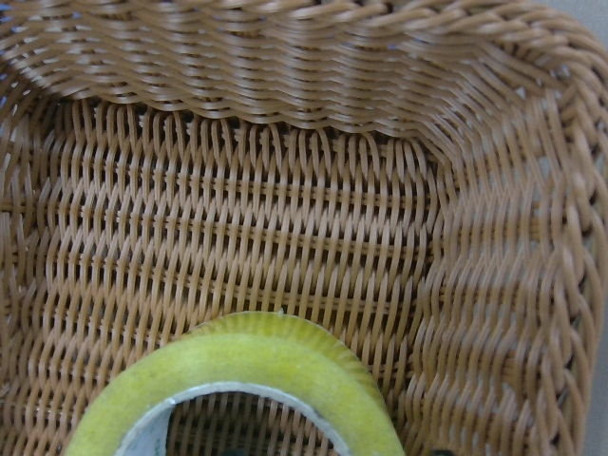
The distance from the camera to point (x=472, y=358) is 0.154m.
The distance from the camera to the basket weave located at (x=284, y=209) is 0.185m.
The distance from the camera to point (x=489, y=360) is 0.147m.
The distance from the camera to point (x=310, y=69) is 0.157m.
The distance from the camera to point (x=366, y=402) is 0.134m.
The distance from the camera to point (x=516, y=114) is 0.147m.
